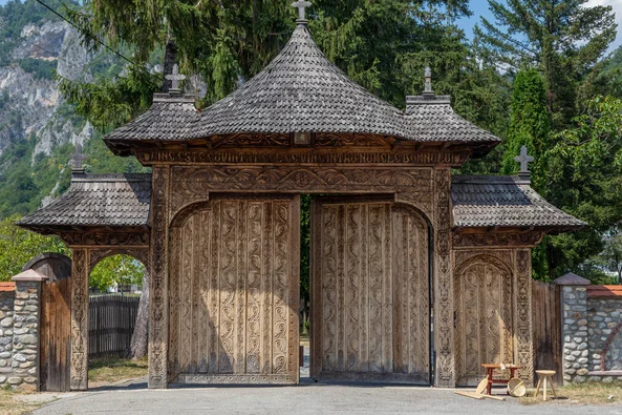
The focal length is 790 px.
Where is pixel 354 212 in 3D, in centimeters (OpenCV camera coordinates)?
(74, 9, 1368)

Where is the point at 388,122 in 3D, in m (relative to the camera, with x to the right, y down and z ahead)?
(1.19, -1.30, 12.13)

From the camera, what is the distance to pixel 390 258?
13.4 metres

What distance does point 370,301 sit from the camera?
530 inches

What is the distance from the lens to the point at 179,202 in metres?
12.6

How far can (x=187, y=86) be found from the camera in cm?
2082

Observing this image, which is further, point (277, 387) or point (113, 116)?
point (113, 116)

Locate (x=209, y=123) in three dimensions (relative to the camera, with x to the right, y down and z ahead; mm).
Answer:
(-1560, -1286, 12170)

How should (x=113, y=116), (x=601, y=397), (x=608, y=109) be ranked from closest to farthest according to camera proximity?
1. (x=601, y=397)
2. (x=608, y=109)
3. (x=113, y=116)

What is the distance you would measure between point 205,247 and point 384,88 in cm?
1458

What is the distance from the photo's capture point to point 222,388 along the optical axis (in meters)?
12.6

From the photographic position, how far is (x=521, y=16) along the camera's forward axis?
3363 centimetres

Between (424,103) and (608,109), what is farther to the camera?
(608,109)

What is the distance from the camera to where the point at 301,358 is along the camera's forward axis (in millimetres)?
13619

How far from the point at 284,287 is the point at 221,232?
137 centimetres

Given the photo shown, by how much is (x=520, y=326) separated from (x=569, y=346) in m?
0.87

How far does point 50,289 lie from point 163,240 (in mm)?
1899

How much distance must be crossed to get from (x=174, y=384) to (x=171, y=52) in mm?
9534

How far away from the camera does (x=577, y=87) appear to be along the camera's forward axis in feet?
100

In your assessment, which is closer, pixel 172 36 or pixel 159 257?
pixel 159 257

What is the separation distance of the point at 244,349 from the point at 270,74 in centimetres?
450

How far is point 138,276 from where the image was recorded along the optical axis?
37.3 m

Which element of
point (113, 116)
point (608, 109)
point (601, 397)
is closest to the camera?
point (601, 397)
